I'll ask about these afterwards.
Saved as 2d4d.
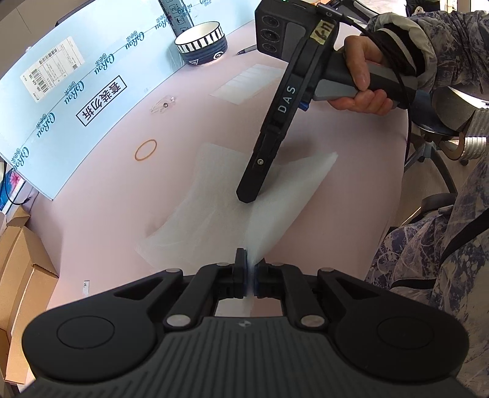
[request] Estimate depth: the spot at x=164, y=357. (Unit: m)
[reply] 0.042 metres
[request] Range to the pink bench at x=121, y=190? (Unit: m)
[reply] 0.300 metres
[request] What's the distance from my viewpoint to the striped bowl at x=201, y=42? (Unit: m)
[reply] 0.398 metres
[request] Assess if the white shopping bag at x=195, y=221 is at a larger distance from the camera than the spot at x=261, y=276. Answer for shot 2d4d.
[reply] Yes
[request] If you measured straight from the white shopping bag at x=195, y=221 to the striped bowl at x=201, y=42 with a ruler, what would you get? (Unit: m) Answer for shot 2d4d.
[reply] 0.394 metres
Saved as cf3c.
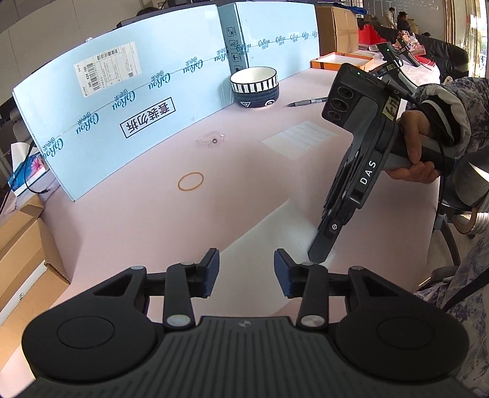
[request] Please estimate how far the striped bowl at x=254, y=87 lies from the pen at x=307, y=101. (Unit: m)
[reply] 0.132 metres
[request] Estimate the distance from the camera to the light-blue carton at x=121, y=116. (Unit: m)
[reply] 0.398 metres
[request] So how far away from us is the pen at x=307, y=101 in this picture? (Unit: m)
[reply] 0.500 metres
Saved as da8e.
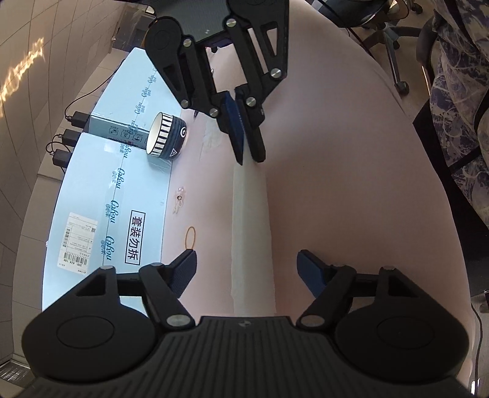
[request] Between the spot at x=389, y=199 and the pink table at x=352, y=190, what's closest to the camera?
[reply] The spot at x=389, y=199
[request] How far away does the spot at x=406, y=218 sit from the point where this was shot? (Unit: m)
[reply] 0.108 metres
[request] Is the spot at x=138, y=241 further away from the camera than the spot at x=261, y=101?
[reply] Yes
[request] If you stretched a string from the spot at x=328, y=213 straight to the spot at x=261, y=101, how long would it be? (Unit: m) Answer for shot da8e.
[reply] 0.093 metres
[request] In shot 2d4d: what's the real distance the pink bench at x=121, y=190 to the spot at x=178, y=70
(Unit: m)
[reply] 0.377 metres
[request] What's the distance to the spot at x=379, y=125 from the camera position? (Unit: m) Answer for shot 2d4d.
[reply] 0.235 metres
